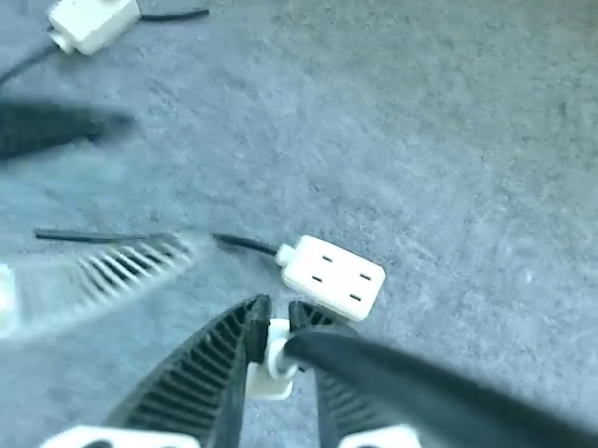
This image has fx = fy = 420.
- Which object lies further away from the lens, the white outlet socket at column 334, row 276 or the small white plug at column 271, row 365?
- The white outlet socket
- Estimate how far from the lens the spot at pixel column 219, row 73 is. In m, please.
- 0.275 m
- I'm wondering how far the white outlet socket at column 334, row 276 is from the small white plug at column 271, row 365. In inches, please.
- 4.1 in
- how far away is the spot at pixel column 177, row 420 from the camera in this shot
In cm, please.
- 7.9 cm
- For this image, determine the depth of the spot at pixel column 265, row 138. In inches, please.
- 10.3 in
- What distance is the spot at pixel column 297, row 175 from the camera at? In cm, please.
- 25.5 cm
